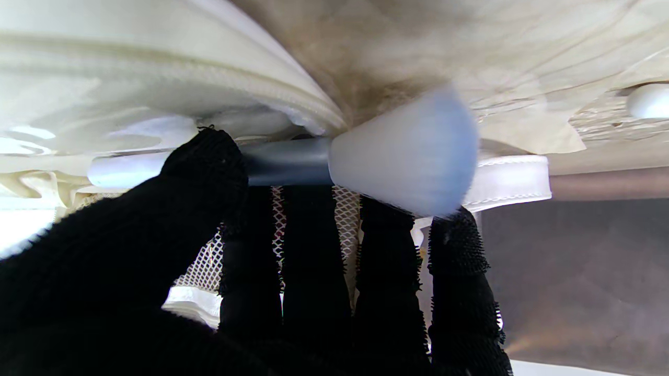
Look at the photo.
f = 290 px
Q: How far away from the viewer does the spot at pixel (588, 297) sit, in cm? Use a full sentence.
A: Relative to the camera, the spot at pixel (588, 297) sits at a depth of 31.4 cm.
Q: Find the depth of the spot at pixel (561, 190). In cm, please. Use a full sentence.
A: The spot at pixel (561, 190) sits 34.8 cm from the camera.
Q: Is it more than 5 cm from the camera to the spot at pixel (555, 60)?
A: Yes.
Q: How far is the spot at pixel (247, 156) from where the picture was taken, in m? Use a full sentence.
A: Along the camera's viewing axis, the spot at pixel (247, 156) is 0.107 m out.
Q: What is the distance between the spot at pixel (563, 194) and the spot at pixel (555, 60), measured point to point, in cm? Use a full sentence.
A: Measured point to point, the spot at pixel (563, 194) and the spot at pixel (555, 60) are 36.3 cm apart.
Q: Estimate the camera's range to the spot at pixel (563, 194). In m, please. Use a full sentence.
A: The camera is separated from the spot at pixel (563, 194) by 0.347 m.
